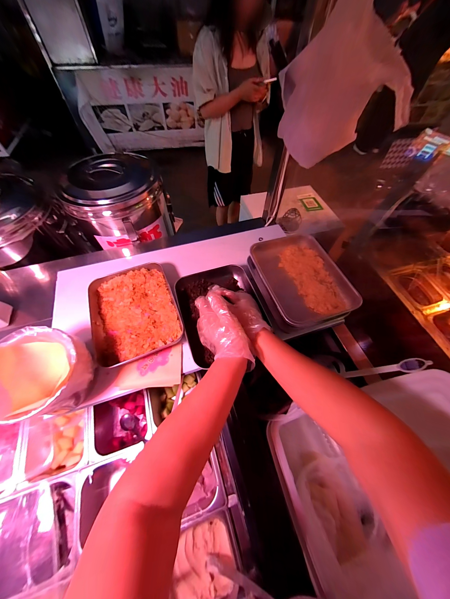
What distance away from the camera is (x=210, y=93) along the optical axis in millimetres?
1051

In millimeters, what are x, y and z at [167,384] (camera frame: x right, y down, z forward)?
(-127, 190, 450)

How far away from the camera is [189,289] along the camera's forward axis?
56.2cm

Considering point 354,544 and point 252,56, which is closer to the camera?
point 354,544

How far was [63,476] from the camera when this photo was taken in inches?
19.28

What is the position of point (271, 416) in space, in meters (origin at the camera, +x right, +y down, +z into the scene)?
(0.105, 0.265, 0.457)

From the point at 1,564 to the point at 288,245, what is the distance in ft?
3.146

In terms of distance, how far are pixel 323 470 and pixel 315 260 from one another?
52.3 centimetres

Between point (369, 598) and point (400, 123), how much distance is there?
0.754m

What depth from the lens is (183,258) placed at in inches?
25.43

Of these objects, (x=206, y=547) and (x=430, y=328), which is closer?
(x=206, y=547)

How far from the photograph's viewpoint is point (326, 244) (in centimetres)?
133.5

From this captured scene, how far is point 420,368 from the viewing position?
0.362 meters

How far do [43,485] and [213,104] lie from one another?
164.1 cm

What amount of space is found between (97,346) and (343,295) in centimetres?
59.6

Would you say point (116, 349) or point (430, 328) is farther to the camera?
point (430, 328)

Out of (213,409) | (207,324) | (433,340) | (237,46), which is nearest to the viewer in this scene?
(213,409)

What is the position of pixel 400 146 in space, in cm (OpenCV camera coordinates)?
(50.2, -43.6, 57.8)

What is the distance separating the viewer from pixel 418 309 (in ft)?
2.585

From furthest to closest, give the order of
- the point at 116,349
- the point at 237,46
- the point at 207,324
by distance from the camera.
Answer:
the point at 237,46 → the point at 116,349 → the point at 207,324

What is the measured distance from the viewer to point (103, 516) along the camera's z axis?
215 millimetres

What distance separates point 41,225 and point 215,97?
1066 mm

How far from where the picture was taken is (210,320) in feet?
1.311
